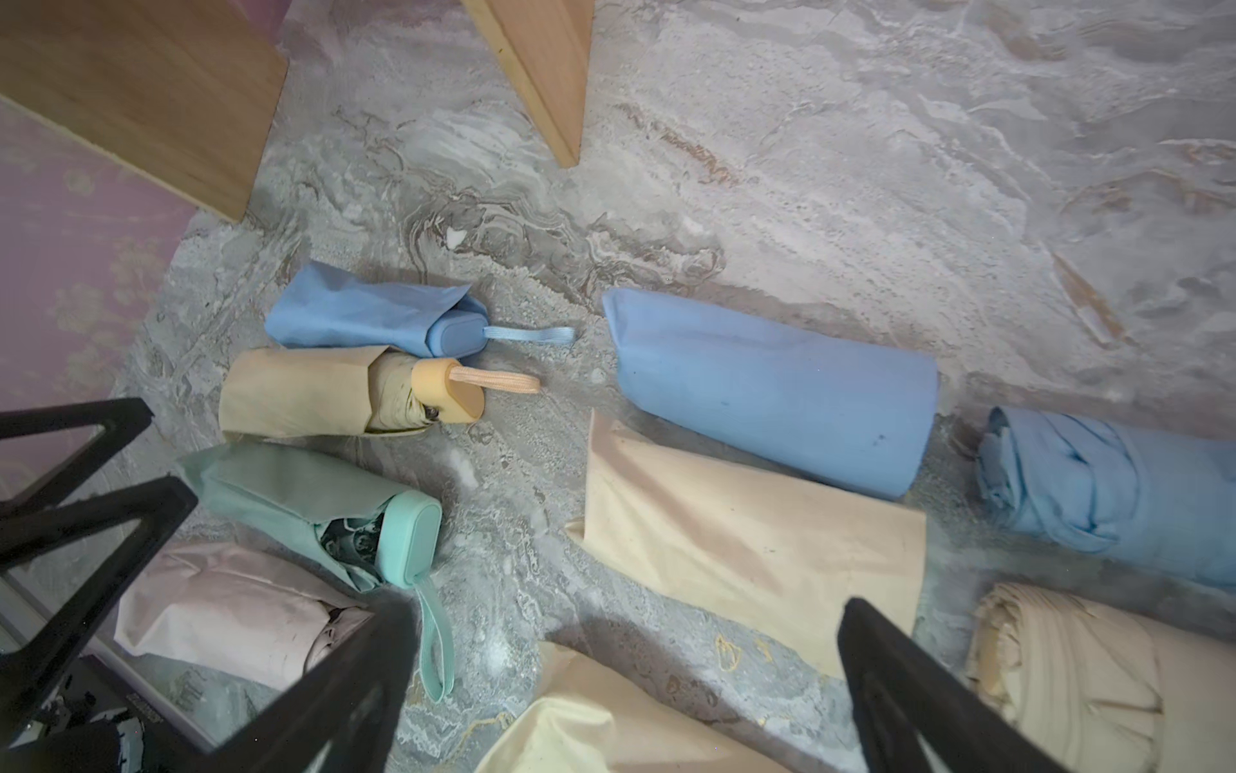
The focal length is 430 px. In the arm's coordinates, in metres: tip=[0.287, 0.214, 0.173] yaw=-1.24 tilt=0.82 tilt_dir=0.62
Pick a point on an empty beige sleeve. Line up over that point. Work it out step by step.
Empty beige sleeve: pixel (754, 536)
Spot straight below the gripper: (695, 573)
Offset right in the picture: about 0.029 m
Offset up in the picture: about 0.016 m
Picture right, in the arm's axes = (cos(yaw), sin(yaw)) = (cos(-1.24), sin(-1.24)) = (0.325, -0.946)
Picture up, in the arm's axes = (-sin(yaw), cos(yaw)) = (0.946, 0.325)
Move = offset right * picture right + offset up * picture up = 0.029 * (0.325, -0.946) + 0.016 * (0.946, 0.325) = (0.025, -0.022) m
Goal = tip + move = (0.287, 0.214) + (0.025, -0.022) = (0.312, 0.192) m
Length of the move = sqrt(0.025^2 + (-0.022)^2) = 0.033 m
Already lined up (within 0.02 m)? 0.033 >= 0.02, so no
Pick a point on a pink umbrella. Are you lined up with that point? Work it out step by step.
Pink umbrella: pixel (220, 610)
Spot straight below the gripper: (695, 573)
Offset right in the picture: about -0.298 m
Offset up in the picture: about -0.030 m
Picture right, in the arm's axes = (cos(yaw), sin(yaw)) = (cos(-1.24), sin(-1.24)) = (0.325, -0.946)
Picture up, in the arm's axes = (-sin(yaw), cos(yaw)) = (0.946, 0.325)
Move = offset right * picture right + offset up * picture up = -0.298 * (0.325, -0.946) + (-0.030) * (0.946, 0.325) = (-0.125, 0.272) m
Goal = tip + move = (0.287, 0.214) + (-0.125, 0.272) = (0.162, 0.486) m
Length of the move = sqrt((-0.125)^2 + 0.272^2) = 0.299 m
Lined up (within 0.02 m)? 0.299 >= 0.02, so no
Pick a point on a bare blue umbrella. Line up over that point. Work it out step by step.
Bare blue umbrella: pixel (1102, 487)
Spot straight below the gripper: (695, 573)
Offset right in the picture: about 0.158 m
Offset up in the picture: about 0.035 m
Picture right, in the arm's axes = (cos(yaw), sin(yaw)) = (cos(-1.24), sin(-1.24)) = (0.325, -0.946)
Picture up, in the arm's axes = (-sin(yaw), cos(yaw)) = (0.946, 0.325)
Move = offset right * picture right + offset up * picture up = 0.158 * (0.325, -0.946) + 0.035 * (0.946, 0.325) = (0.084, -0.138) m
Goal = tip + move = (0.287, 0.214) + (0.084, -0.138) = (0.371, 0.076) m
Length of the move = sqrt(0.084^2 + (-0.138)^2) = 0.162 m
Already lined up (within 0.02 m)? 0.162 >= 0.02, so no
